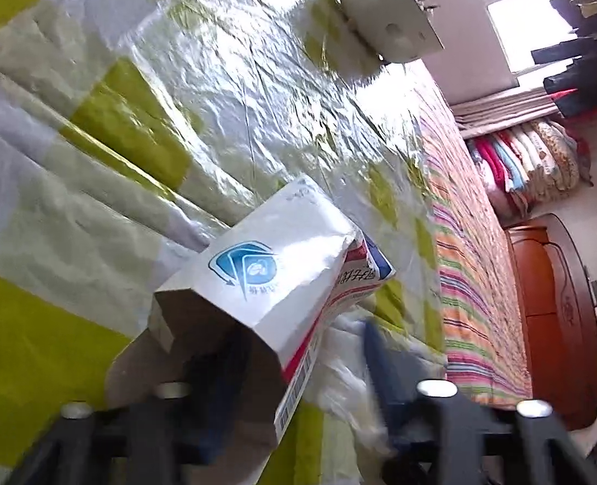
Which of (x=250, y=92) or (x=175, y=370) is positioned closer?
(x=175, y=370)

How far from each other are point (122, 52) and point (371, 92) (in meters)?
0.356

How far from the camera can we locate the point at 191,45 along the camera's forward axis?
0.163m

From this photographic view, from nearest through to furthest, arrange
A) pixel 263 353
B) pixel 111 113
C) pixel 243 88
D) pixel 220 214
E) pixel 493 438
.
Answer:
pixel 493 438, pixel 263 353, pixel 111 113, pixel 220 214, pixel 243 88

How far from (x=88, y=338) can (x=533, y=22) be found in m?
3.139

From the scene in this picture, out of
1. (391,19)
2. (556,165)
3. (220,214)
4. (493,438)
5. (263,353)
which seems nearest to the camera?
(493,438)

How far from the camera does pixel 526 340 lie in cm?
184.2

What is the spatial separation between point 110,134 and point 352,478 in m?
0.222

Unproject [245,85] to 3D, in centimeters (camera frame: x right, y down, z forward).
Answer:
(-3.4, -9.9, 19.3)

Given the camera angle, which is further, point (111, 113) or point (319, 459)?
point (319, 459)

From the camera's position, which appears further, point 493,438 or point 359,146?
point 359,146

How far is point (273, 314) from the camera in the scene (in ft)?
0.274

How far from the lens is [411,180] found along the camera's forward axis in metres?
0.420

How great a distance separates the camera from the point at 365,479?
0.178m

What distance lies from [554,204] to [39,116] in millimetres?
3177

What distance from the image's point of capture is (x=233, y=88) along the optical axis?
0.601 feet

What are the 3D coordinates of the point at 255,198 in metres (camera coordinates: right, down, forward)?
(-0.023, -0.023, 0.173)

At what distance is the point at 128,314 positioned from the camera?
0.103m

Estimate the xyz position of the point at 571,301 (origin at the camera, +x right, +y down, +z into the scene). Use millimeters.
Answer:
(1961, 431, 1805)

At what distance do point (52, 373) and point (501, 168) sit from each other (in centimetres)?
286.0

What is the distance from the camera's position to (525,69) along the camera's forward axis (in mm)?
2144

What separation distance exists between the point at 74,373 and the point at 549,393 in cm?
247.5

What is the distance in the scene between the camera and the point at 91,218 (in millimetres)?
100
